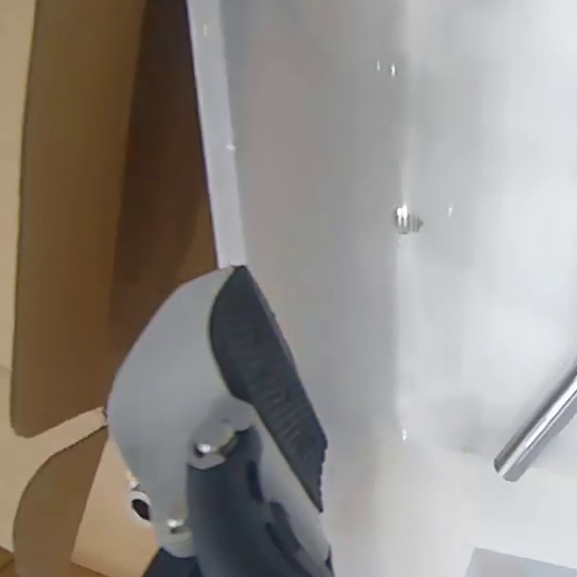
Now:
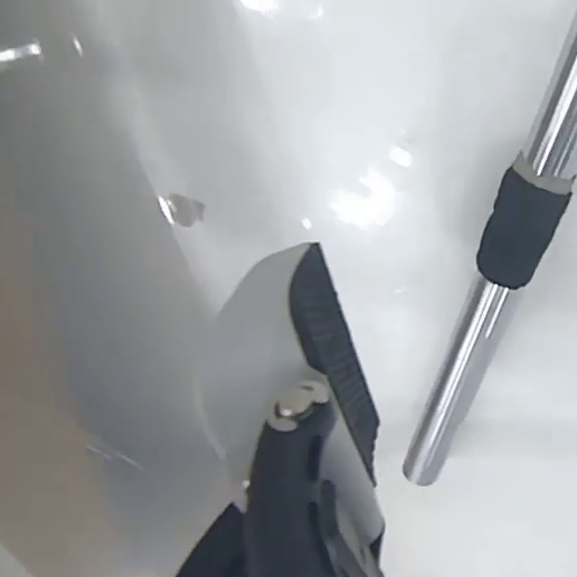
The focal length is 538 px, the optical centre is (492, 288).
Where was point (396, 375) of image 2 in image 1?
[517, 387]
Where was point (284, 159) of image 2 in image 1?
[496, 205]
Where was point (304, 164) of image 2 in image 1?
[509, 212]
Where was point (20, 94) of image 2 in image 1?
[362, 120]
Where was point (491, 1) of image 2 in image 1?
out of view
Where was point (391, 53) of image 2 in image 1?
out of view
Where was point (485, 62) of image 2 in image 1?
out of view
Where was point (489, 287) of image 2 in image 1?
out of view
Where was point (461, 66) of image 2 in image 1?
out of view
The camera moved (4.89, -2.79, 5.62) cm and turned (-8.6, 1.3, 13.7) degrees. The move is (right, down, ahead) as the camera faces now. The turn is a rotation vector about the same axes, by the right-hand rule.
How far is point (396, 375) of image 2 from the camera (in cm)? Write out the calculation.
Match in image 1: (517, 387)
Lens distortion: small
With the camera's turn undone = (517, 387) rotated by (8.6, -1.3, -13.7) degrees = (517, 299)
Shift in x = 517 - 396 = 121 px
Pixels from centre = 517 - 492 = 25 px
Depth = (focal length * move right - pixels from centre * move ahead) / shift = (538 * 4.89 - 25 * 5.62) / 121 = (2630.82 - 140.5) / 121 = 2490.32 / 121 = 20.6 cm
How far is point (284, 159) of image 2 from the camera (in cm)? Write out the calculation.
Match in image 1: (496, 205)
Lens distortion: small
With the camera's turn undone = (496, 205) rotated by (8.6, -1.3, -13.7) degrees = (453, 123)
Shift in x = 453 - 284 = 169 px
Pixels from centre = 453 - 492 = -39 px
Depth = (focal length * move right - pixels from centre * move ahead) / shift = (538 * 4.89 - (-39) * 5.62) / 169 = (2630.82 - (-219.18)) / 169 = 2850 / 169 = 16.9 cm
